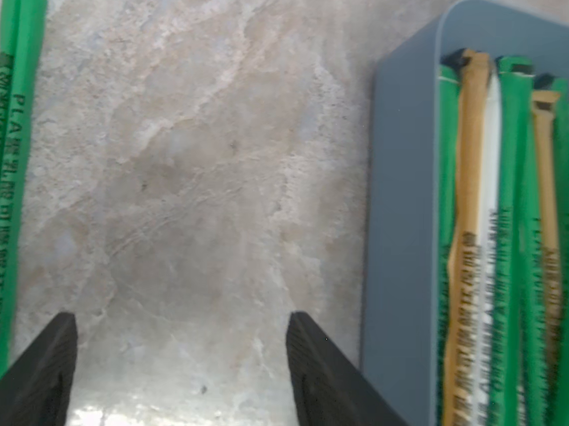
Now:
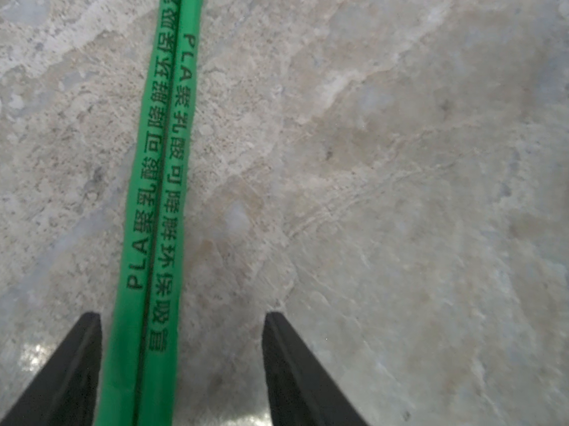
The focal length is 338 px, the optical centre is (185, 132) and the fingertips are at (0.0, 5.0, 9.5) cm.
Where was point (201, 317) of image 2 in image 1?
[33, 331]
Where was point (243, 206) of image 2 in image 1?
[72, 234]
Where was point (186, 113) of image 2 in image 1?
[16, 160]
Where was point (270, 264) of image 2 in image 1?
[94, 280]
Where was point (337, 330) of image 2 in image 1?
[150, 328]
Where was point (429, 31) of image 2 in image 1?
[222, 88]
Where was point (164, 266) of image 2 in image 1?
out of view
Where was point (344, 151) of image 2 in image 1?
[156, 184]
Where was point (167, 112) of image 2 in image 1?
[0, 159]
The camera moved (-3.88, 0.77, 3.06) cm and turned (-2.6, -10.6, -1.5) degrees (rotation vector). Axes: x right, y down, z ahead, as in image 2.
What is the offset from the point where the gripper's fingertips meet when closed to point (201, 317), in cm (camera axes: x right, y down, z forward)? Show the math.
Match in image 1: (33, 331)
Lens distortion: small
Corrected for the turn = (33, 331) rotated by (2.6, 10.6, 1.5) degrees = (101, 297)
Shift in x = 101 - 201 = -100 px
Pixels from centre = 101 - 185 = -84 px
Depth = (focal length · move right - pixels from centre · move ahead) / shift = (338 · (-3.88) - (-84) · 3.06) / (-100) = (-1311.44 - (-257.04)) / (-100) = -1054.4 / (-100) = 10.5 cm
Right of the camera ≈ 0.5 cm
Down from the camera ≈ 5.4 cm
Offset = (right, down, depth) - fingertips = (0.5, 5.4, 10.5) - (0.0, 5.0, 9.5) = (0.5, 0.4, 1.0) cm
Between the fingers? maybe
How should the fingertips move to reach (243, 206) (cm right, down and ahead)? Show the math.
Match in image 1: (72, 234)
Lens distortion: small
Corrected for the turn = (72, 234) rotated by (2.6, 10.6, 1.5) degrees = (137, 211)
Shift in x = 137 - 243 = -106 px
Pixels from centre = 137 - 185 = -48 px
Depth = (focal length · move right - pixels from centre · move ahead) / shift = (338 · (-3.88) - (-48) · 3.06) / (-106) = (-1311.44 - (-146.88)) / (-106) = -1164.56 / (-106) = 11.0 cm
Right of the camera ≈ 1.9 cm
Down from the camera ≈ 2.2 cm
Offset = (right, down, depth) - fingertips = (1.9, 2.2, 11.0) - (0.0, 5.0, 9.5) = (1.9, -2.8, 1.5) cm
Between the fingers? no
